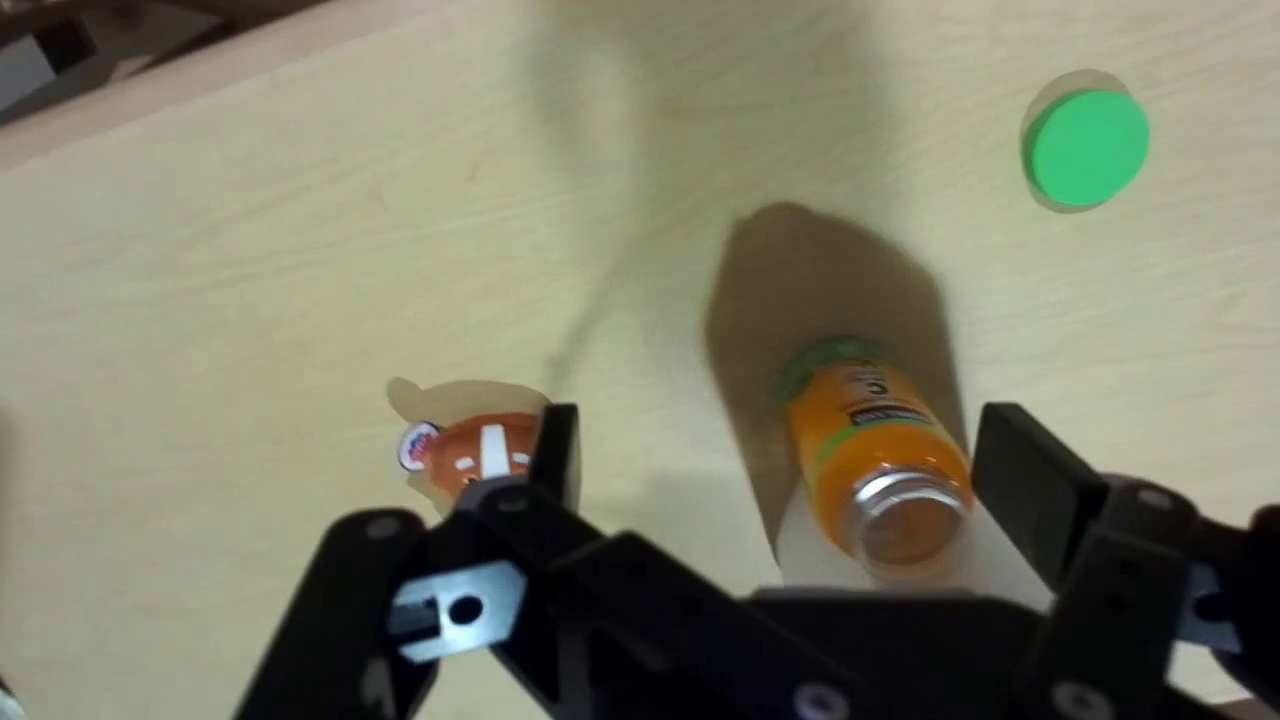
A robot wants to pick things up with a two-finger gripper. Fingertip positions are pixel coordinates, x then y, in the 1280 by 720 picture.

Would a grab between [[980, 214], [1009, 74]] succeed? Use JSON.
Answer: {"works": false, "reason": "misses"}

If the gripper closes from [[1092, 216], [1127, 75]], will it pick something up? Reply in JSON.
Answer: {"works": true}

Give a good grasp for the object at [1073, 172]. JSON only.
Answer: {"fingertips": [[1049, 216], [1111, 73]]}

